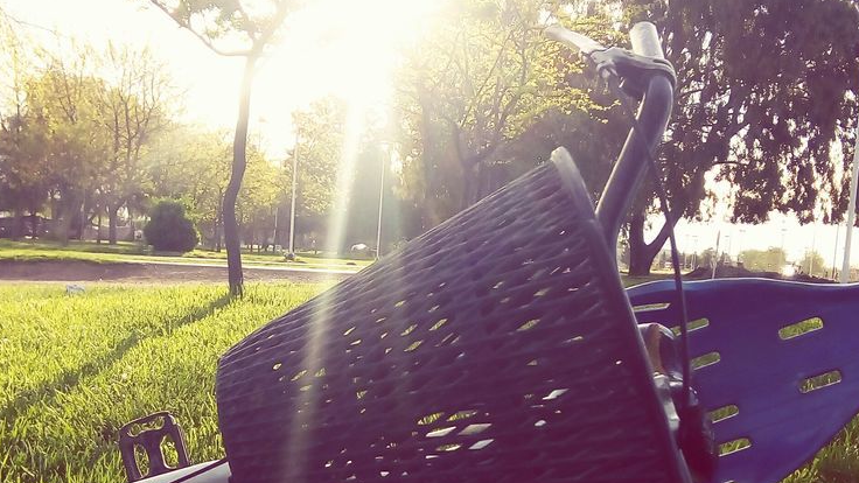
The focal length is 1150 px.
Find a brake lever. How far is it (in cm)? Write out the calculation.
Location: (616, 58)
Opposite edges: (544, 30), (674, 81)
Span in pixels = sqrt((674 - 544)^2 + (81 - 30)^2) = 140 px
Real span: about 9.2 cm
Distance from the camera = focal length * real span / span in pixels = 1150 * 9.2 / 140 = 75.6 cm
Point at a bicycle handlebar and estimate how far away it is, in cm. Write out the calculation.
Location: (651, 112)
Opposite edges: (616, 244), (636, 22)
Span in pixels = sqrt((636 - 616)^2 + (244 - 22)^2) = 223 px
Real span: about 14.3 cm
Distance from the camera = focal length * real span / span in pixels = 1150 * 14.3 / 223 = 73.7 cm
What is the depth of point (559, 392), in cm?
68.3
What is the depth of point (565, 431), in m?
0.684
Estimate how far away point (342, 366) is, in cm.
80.1
